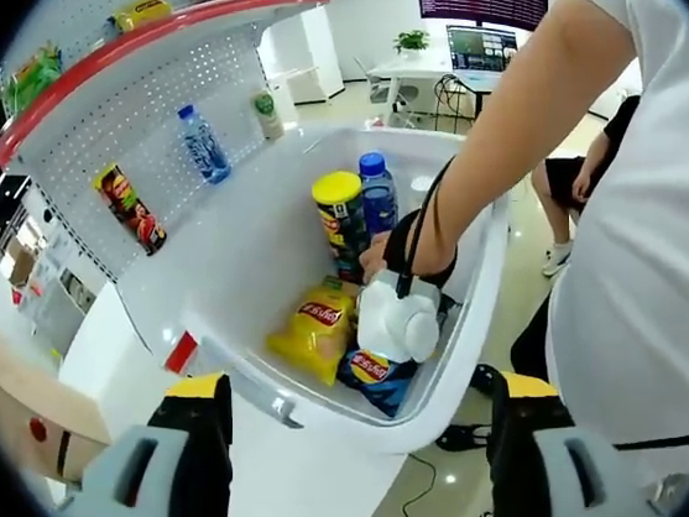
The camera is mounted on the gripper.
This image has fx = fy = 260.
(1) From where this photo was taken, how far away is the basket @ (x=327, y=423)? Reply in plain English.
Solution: 14.9 cm from the camera.
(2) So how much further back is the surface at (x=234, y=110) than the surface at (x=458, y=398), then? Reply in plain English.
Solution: The surface at (x=234, y=110) sits 46.5 cm further back.
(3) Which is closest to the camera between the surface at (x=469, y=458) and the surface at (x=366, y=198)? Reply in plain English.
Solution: I'd say the surface at (x=366, y=198).
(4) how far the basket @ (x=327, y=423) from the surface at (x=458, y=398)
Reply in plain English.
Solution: Roughly 8.8 cm in a straight line.
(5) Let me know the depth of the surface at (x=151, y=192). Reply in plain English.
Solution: 48.4 cm.
